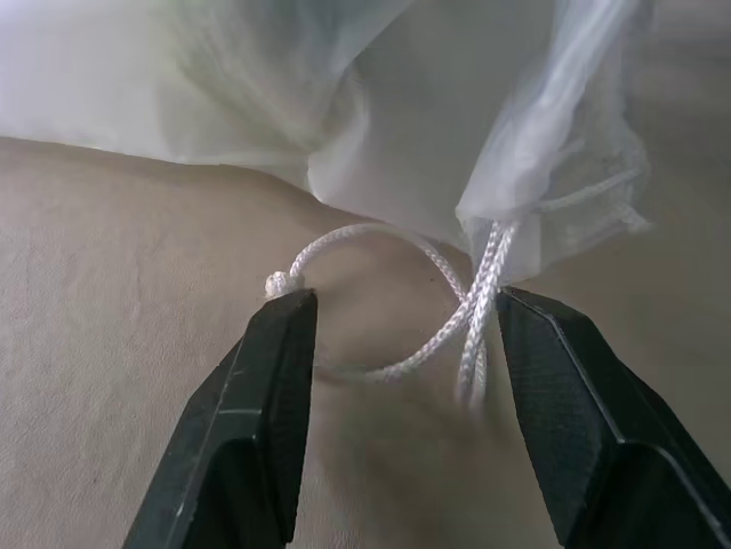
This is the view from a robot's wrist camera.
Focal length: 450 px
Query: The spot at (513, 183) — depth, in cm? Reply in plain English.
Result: The camera sees the spot at (513, 183) at a depth of 9.5 centimeters.
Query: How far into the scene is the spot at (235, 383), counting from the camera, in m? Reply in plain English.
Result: The camera is separated from the spot at (235, 383) by 0.066 meters.
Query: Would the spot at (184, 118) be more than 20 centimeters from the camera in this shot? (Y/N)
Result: N
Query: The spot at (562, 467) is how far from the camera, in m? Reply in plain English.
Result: In this image, the depth of the spot at (562, 467) is roughly 0.068 meters.
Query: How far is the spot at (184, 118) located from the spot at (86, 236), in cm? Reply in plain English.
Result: Measured in 3D, the distance from the spot at (184, 118) to the spot at (86, 236) is 3.9 centimeters.
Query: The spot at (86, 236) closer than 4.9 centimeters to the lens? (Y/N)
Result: N
